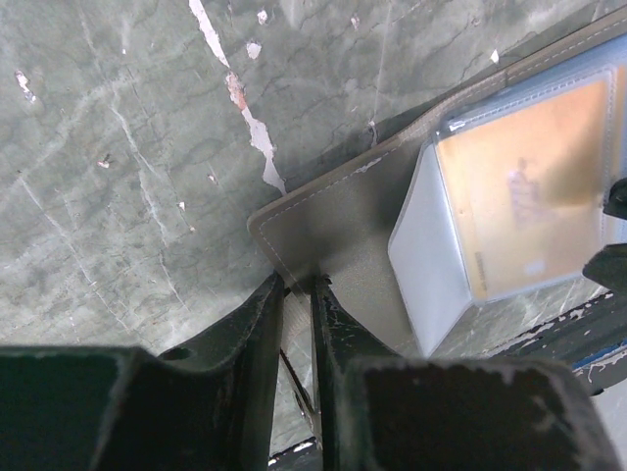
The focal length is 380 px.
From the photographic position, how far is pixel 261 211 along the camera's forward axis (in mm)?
132

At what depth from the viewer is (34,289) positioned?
12.5 centimetres

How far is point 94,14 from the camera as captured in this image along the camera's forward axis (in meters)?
0.093

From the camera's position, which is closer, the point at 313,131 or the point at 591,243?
the point at 313,131

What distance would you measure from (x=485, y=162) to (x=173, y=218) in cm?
10.9

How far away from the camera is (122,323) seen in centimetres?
14.2

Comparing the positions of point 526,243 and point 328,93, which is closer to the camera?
point 328,93

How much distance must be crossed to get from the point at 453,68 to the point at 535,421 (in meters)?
0.122

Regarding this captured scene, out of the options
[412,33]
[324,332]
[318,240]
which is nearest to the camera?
[324,332]

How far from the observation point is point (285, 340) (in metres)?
0.169

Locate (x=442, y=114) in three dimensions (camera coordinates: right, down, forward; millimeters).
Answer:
(44, -42, 131)

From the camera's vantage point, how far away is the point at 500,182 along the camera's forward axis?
0.461ft

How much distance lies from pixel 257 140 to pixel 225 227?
0.032 m

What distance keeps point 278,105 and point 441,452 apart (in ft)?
0.349

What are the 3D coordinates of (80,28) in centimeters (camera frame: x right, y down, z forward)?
(-5.7, -5.2, 9.4)

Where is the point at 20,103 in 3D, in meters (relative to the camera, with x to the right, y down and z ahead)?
(-0.076, -0.035, 0.098)

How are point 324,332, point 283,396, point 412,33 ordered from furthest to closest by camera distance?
point 283,396, point 412,33, point 324,332

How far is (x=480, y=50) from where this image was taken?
0.412 feet

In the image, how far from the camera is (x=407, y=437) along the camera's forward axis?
0.030m

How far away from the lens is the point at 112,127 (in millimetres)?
107

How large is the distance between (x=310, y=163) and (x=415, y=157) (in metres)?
0.038

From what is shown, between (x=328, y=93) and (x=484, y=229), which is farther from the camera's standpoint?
(x=484, y=229)

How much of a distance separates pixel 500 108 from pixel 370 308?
0.305ft
